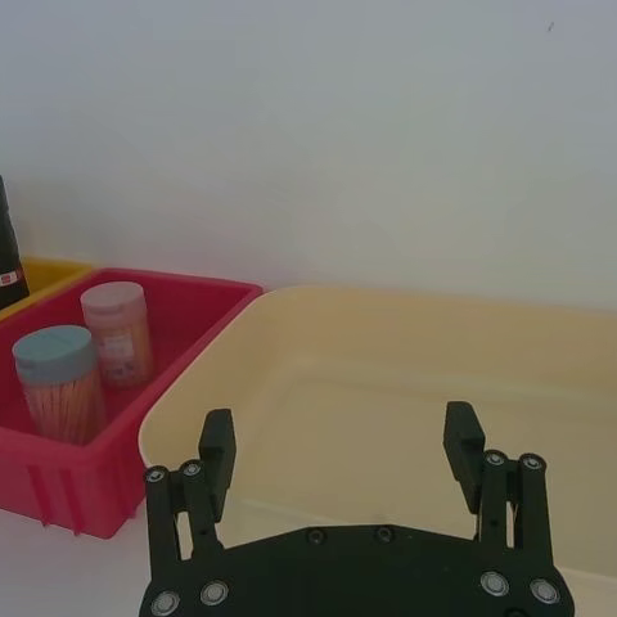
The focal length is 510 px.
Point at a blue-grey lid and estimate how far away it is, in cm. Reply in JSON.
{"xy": [55, 354], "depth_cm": 32.6}
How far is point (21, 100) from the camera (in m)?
0.464
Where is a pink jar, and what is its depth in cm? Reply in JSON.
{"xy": [116, 318], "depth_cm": 40.0}
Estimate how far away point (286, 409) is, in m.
0.407
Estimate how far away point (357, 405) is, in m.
0.409
